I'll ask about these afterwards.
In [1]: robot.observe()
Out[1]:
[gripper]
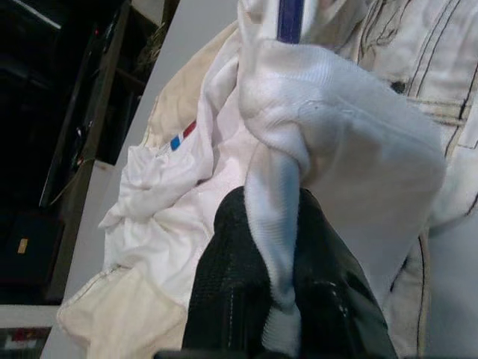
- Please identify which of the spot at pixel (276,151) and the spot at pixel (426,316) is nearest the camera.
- the spot at pixel (276,151)
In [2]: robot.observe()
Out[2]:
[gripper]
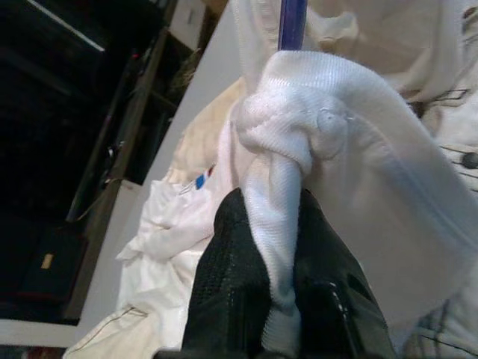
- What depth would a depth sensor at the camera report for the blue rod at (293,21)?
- roughly 8.1 cm
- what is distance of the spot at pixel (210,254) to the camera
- roughly 6.5 cm
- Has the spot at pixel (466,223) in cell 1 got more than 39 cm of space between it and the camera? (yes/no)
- no
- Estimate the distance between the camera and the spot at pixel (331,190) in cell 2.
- roughly 8.9 cm
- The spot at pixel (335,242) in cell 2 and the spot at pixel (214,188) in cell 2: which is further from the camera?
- the spot at pixel (214,188) in cell 2
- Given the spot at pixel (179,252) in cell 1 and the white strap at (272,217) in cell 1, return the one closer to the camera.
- the white strap at (272,217) in cell 1
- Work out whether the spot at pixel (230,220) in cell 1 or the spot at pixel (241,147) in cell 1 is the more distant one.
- the spot at pixel (241,147) in cell 1
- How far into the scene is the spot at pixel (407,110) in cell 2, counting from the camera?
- roughly 7.4 cm
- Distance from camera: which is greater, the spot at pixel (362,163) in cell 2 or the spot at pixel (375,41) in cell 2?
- the spot at pixel (375,41) in cell 2
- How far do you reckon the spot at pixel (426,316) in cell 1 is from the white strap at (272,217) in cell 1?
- roughly 15.6 cm
